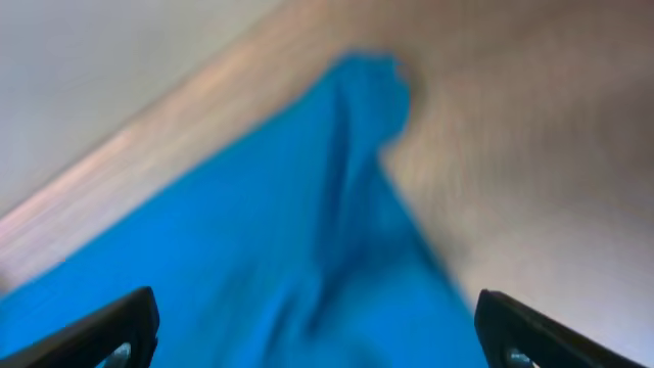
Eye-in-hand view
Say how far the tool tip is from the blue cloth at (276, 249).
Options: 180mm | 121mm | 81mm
180mm

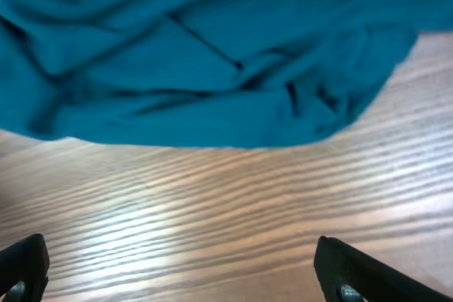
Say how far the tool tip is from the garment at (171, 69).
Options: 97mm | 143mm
143mm

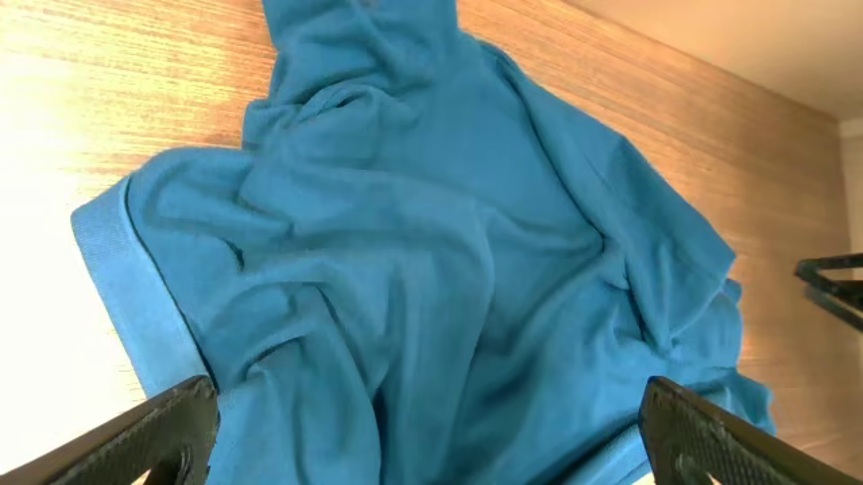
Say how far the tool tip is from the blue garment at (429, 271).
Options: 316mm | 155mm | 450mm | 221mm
221mm

